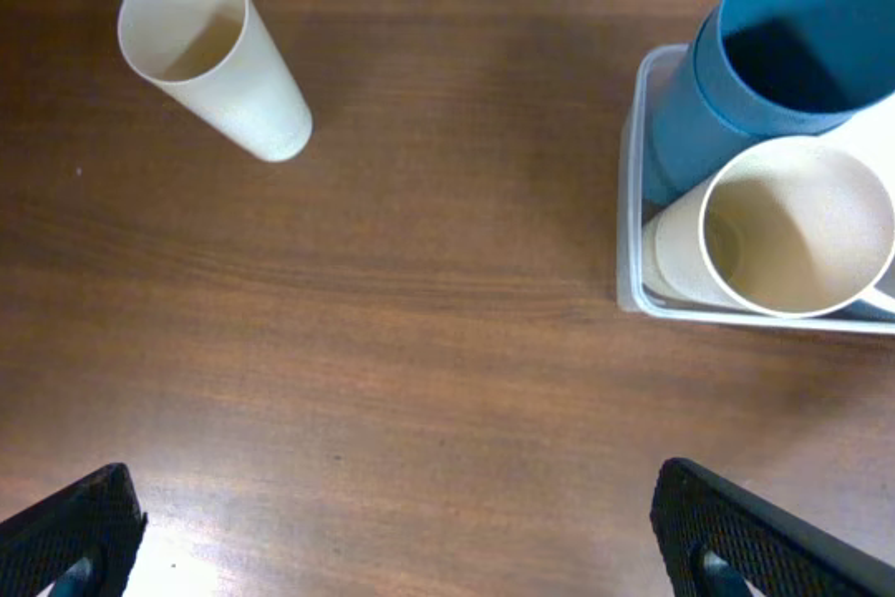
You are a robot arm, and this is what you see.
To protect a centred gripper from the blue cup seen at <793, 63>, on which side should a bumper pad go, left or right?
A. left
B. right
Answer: B
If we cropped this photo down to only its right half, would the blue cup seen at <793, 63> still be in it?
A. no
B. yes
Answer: B
